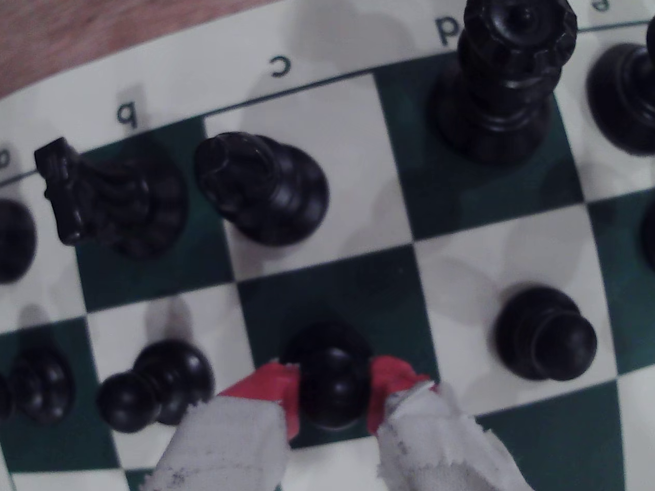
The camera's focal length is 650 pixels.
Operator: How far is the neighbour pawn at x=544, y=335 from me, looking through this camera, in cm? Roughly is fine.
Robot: Maybe 10 cm.
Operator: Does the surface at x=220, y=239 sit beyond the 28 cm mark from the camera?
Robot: Nope.
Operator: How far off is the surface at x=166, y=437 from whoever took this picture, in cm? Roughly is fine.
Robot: Close to 13 cm.
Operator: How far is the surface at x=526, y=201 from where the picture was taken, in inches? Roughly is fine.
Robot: It's 5 in away.
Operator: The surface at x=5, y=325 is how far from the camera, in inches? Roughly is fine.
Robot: It's roughly 6 in from the lens.
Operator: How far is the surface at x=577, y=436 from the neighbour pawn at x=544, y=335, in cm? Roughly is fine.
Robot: They're about 4 cm apart.
